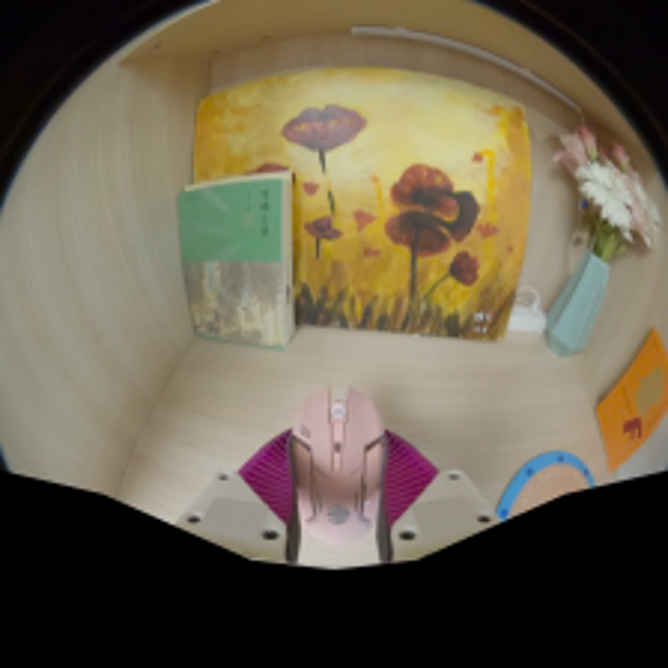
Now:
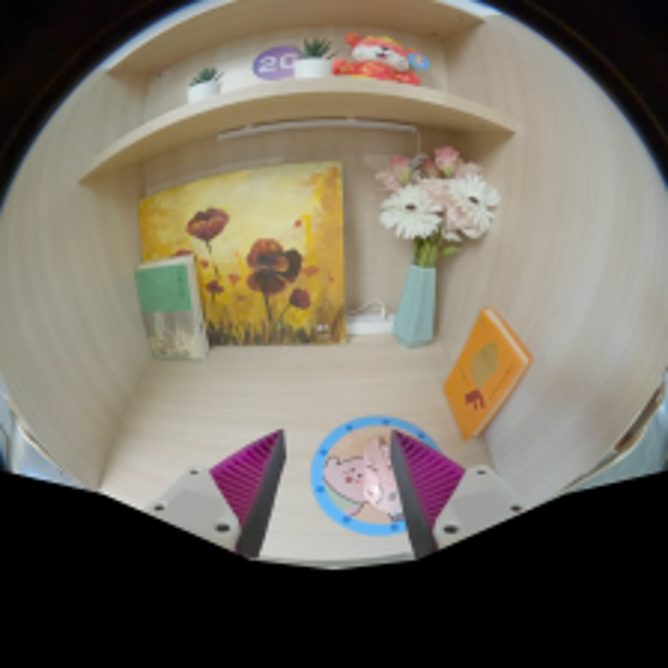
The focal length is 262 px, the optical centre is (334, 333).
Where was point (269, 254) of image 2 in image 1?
[431, 191]
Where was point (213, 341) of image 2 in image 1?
[302, 318]
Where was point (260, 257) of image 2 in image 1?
[416, 193]
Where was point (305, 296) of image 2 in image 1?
[473, 266]
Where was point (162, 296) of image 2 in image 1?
[224, 235]
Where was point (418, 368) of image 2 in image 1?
[573, 384]
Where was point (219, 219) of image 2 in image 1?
[347, 122]
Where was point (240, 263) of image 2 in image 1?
[378, 195]
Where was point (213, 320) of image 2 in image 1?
[310, 284]
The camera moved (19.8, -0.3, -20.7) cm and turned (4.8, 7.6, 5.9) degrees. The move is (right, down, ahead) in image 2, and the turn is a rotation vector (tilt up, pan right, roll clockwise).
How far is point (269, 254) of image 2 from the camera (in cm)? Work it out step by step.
Match in image 1: (431, 191)
Lens distortion: too large to triangulate
Estimated depth ≈ 51.0 cm
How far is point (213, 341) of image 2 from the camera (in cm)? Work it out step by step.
Match in image 1: (302, 318)
Lens distortion: too large to triangulate
Estimated depth ≈ 59.7 cm
